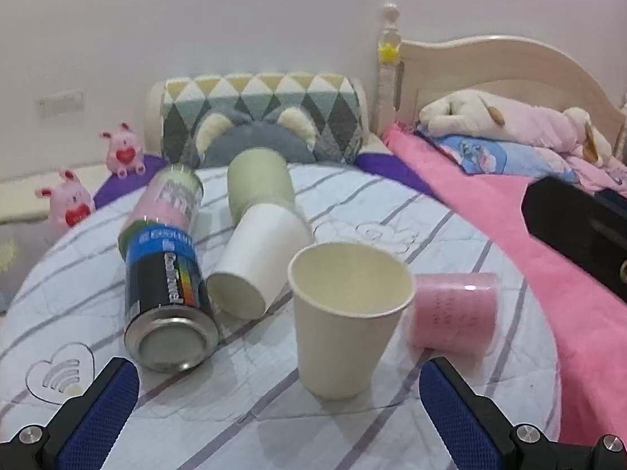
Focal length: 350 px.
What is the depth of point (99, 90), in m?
1.096
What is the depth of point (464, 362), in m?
0.231
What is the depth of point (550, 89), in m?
1.085
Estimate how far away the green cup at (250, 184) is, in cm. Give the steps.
Actual size ≈ 7.1 cm
Edges: (227, 191), (289, 174)
Size in pixels = √((289 - 227)² + (191 - 174)²) = 64 px
Depth = focal length · actual size / size in pixels = 350 · 7.1 / 64 = 38.8 cm
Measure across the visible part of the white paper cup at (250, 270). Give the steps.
Actual size ≈ 9.9 cm
Edges: (225, 311), (289, 209)
Size in pixels = √((289 - 225)² + (311 - 209)²) = 120 px
